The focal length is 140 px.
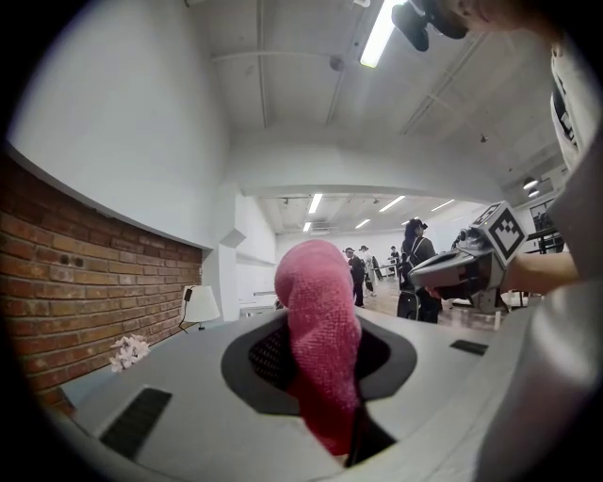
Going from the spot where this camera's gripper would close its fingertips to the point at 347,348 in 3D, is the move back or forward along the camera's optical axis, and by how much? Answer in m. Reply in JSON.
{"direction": "back", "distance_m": 0.048}

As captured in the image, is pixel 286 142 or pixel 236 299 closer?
pixel 236 299

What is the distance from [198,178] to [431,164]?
11.524 feet

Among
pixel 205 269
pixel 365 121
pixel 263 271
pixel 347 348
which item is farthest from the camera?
pixel 263 271

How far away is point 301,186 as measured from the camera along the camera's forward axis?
1.625 m

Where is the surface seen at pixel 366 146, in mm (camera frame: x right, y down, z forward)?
(858, -1360, 1805)

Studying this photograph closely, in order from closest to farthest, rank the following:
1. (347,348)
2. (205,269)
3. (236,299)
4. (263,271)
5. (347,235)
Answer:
1. (347,348)
2. (205,269)
3. (236,299)
4. (263,271)
5. (347,235)

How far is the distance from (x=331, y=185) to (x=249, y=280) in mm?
2212

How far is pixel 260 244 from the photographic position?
3.161m

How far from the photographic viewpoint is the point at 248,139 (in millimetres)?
1598

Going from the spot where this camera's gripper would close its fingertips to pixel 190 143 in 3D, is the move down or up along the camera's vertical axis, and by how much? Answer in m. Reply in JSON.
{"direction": "up", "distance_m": 0.771}

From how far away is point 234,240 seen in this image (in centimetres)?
144.0

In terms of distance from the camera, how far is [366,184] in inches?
66.03

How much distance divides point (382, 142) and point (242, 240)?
8.299ft

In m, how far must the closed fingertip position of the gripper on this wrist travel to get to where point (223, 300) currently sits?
1.426

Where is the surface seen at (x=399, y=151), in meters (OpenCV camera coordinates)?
(1.524, -1.445, 1.894)

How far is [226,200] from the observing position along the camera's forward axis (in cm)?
131.4

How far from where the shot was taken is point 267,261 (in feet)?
12.484

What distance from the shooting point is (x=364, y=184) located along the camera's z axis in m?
1.678

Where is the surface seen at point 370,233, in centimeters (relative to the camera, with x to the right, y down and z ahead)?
(234.3, -14.7, 505.1)

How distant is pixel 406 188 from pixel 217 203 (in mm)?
2446

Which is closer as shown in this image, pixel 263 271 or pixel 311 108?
pixel 311 108

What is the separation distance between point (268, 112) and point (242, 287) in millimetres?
2627

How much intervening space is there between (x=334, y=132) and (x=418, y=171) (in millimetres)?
1515

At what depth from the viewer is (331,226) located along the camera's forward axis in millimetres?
4920

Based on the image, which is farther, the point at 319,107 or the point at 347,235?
the point at 347,235

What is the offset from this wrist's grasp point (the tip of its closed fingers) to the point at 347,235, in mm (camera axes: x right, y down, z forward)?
(1395, -127, 4870)
